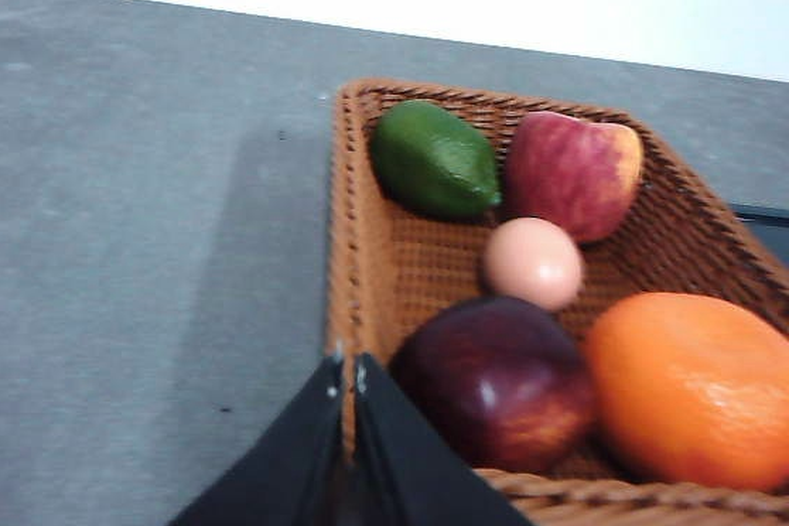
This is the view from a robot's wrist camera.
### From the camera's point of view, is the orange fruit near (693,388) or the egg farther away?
egg

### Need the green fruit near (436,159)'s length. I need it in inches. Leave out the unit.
3.3

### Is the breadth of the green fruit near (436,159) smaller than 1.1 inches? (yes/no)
No.

